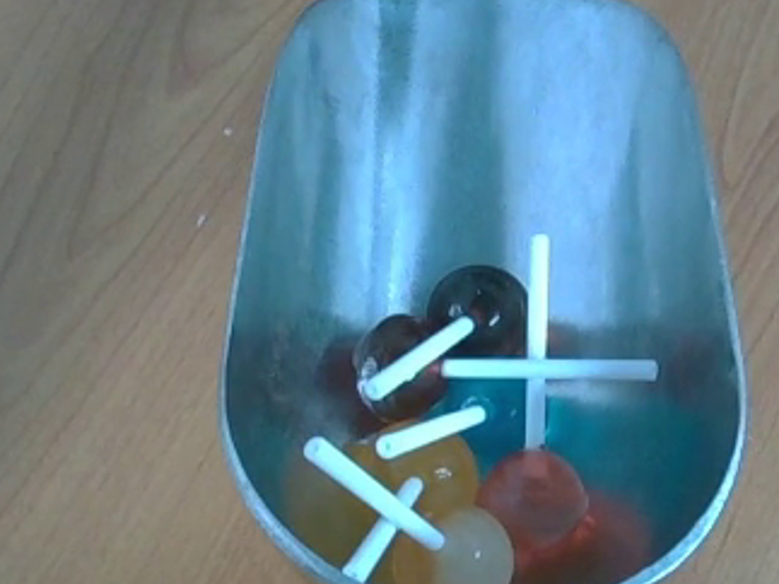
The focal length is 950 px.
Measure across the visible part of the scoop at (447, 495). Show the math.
Actual size ≈ 5.1 cm
Edges: (244, 495), (727, 495)
Size in the image = 727 - 244 = 483 px
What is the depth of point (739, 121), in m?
0.351
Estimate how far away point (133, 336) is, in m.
0.305
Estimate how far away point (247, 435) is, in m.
0.102
